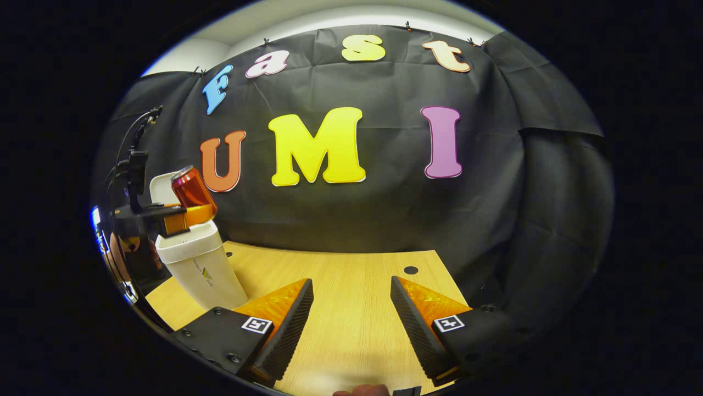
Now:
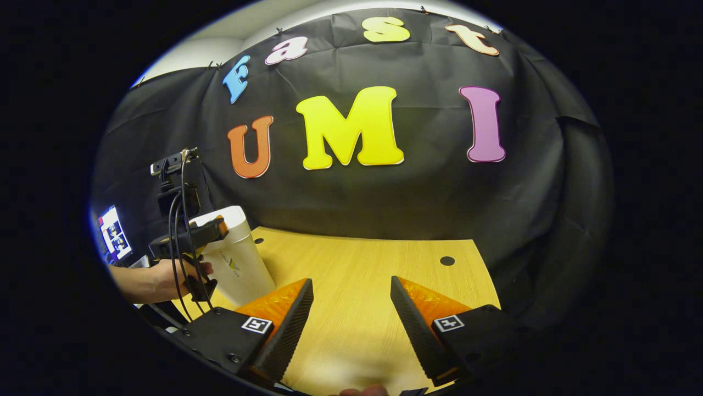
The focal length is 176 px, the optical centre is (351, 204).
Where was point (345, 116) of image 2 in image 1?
[313, 136]
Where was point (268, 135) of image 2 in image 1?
[240, 150]
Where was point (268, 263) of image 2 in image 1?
[238, 274]
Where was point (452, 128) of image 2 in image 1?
[412, 148]
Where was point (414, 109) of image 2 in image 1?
[378, 129]
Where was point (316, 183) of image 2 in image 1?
[283, 199]
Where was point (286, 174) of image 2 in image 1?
[255, 190]
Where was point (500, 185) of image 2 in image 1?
[458, 198]
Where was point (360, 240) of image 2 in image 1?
[326, 254]
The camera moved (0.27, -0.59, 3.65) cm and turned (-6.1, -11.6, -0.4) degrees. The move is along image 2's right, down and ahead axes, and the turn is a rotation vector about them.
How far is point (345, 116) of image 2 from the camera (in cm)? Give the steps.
Match in image 1: (313, 136)
Lens distortion: too large to triangulate
Depth: about 50.2 cm
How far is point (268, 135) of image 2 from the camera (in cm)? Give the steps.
Match in image 1: (240, 150)
Lens distortion: too large to triangulate
Depth: about 60.8 cm
